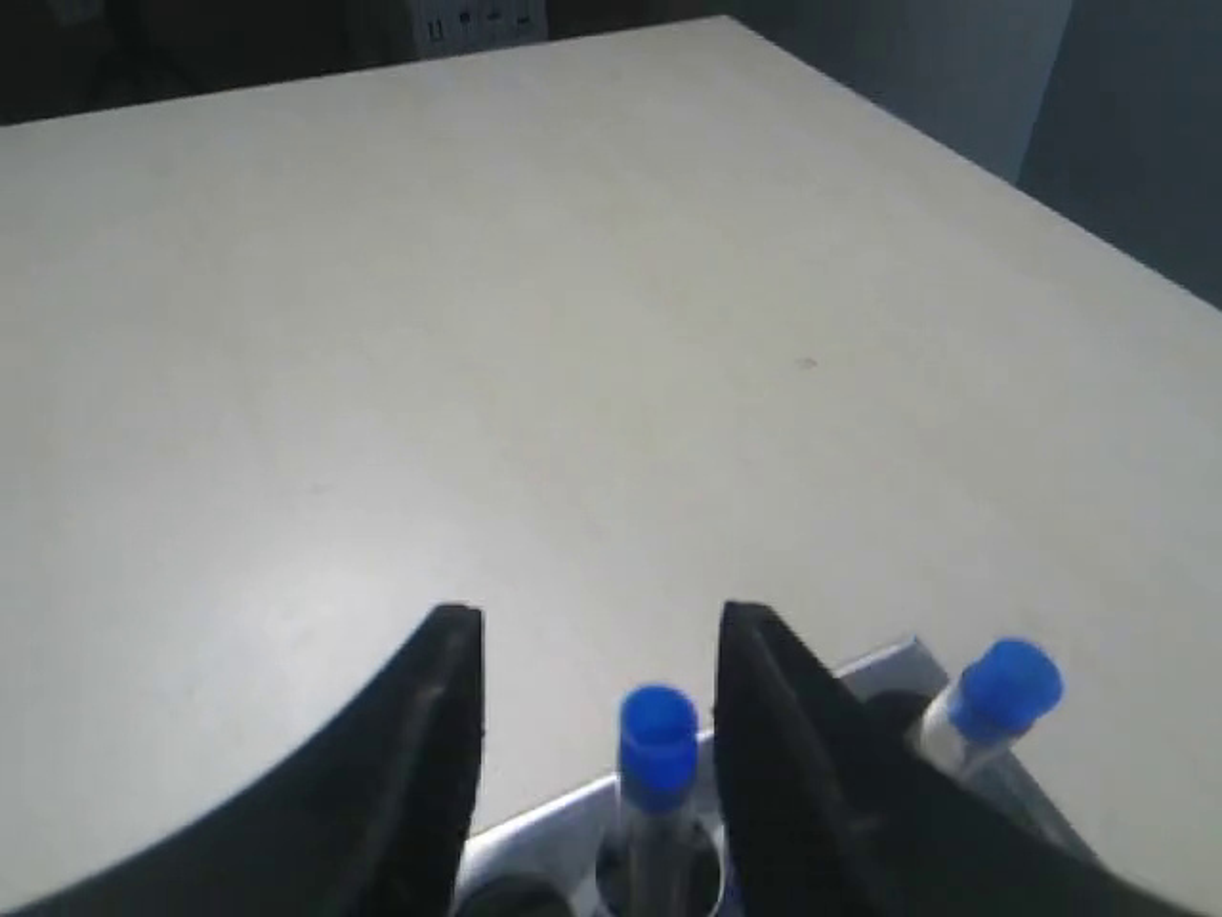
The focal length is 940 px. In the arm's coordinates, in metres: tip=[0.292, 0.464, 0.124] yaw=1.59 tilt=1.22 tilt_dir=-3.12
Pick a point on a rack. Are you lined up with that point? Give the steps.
Rack: pixel (554, 812)
Spot straight below the gripper: (599, 870)
Gap right in the image ~ -0.008 m
Gap up in the image ~ 0.009 m
Image right, in the arm's axes = (cos(yaw), sin(yaw)) = (cos(1.59), sin(1.59)) = (-0.019, 1.000)
Image up, in the arm's axes = (-sin(yaw), cos(yaw)) = (-1.000, -0.019)
Move = gap right * image right + gap up * image up = -0.008 * (-0.019, 1.000) + 0.009 * (-1.000, -0.019) = (-0.009, -0.008) m
Goal = tip + move = (0.292, 0.464) + (-0.009, -0.008) = (0.283, 0.456) m
Distance to move = sqrt((-0.009)**2 + (-0.008)**2) = 0.012 m
Lined up (within 0.02 m)? 0.012 < 0.02, so yes
